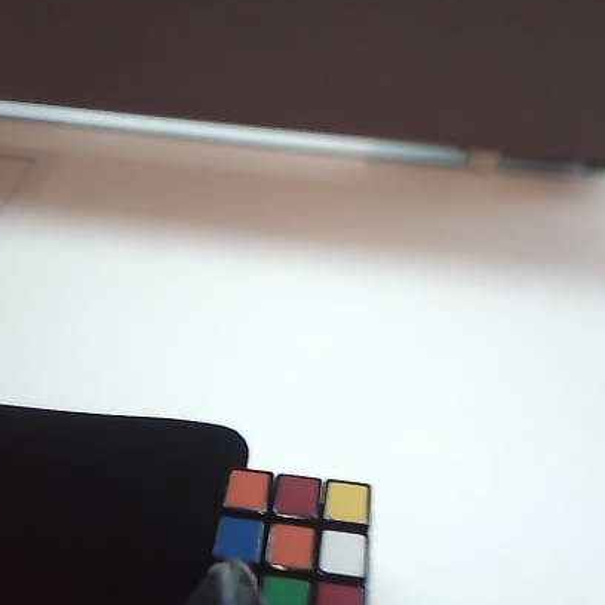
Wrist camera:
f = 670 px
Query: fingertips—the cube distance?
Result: 155 mm
